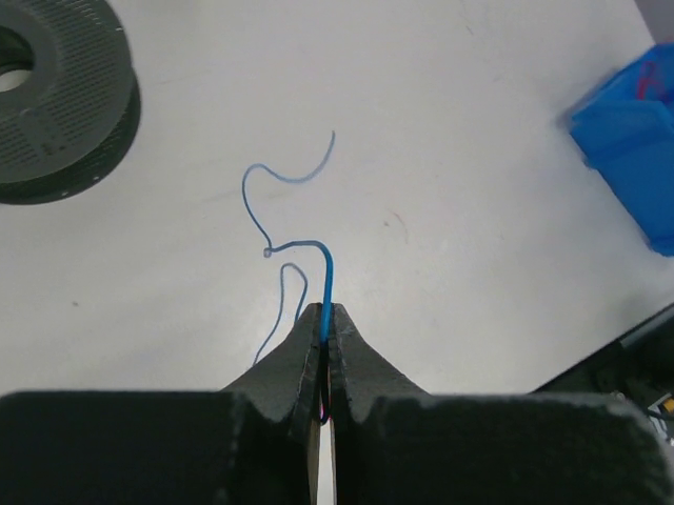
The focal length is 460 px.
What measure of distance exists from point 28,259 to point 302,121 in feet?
0.938

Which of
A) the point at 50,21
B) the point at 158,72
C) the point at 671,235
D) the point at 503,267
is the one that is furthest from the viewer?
the point at 671,235

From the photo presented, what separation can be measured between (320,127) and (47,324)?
31.7 centimetres

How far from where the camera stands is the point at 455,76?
54.6 cm

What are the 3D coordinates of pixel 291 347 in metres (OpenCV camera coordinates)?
(-0.010, 0.021, 0.102)

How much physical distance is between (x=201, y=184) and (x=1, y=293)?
0.629 ft

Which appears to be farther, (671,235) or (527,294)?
(671,235)

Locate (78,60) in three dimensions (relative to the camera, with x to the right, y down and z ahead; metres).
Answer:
(-0.207, -0.154, 0.361)

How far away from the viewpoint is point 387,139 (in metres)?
0.506

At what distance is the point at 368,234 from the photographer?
48.0cm

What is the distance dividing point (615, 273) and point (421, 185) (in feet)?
0.908

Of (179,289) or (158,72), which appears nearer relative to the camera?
(179,289)

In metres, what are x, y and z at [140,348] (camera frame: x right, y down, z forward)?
(-0.174, 0.085, 0.400)

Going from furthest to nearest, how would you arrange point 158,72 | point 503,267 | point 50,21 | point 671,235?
point 671,235
point 503,267
point 158,72
point 50,21

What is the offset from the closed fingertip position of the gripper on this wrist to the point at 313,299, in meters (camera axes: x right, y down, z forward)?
(-0.021, 0.026, 0.303)

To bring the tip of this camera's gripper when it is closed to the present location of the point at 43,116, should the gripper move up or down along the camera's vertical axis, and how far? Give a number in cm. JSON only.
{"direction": "up", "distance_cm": 12.5}

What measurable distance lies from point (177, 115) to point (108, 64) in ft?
0.274

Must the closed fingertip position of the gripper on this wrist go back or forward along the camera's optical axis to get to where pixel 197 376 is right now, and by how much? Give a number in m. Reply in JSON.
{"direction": "forward", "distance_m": 0.261}

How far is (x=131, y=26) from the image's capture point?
44.6cm

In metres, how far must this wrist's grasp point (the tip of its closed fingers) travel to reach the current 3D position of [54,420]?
0.119

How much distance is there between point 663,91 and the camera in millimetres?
585

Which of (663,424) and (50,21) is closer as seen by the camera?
(50,21)

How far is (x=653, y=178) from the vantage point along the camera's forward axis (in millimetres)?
527

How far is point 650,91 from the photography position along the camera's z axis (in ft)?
1.930

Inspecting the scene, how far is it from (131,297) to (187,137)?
162 mm

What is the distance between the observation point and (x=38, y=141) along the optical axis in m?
0.344

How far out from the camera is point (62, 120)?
1.152 feet
